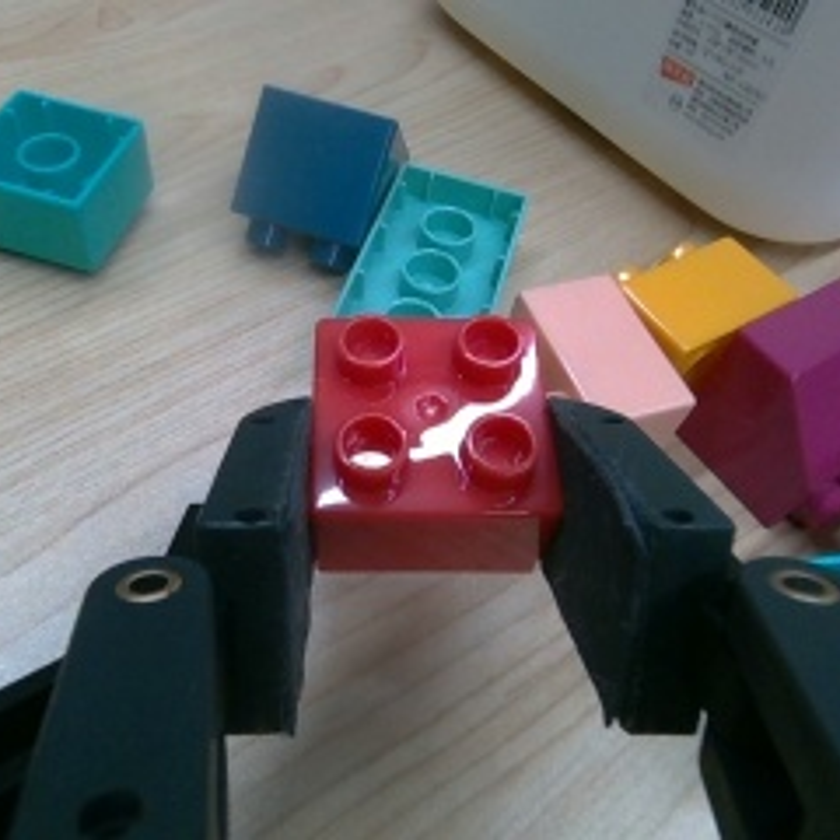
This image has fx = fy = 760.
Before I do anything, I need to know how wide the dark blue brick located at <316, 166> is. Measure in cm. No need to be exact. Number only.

3

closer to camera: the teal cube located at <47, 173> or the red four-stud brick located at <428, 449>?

red four-stud brick

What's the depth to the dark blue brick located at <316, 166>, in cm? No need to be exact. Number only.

17

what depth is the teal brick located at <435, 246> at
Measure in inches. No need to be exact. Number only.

7

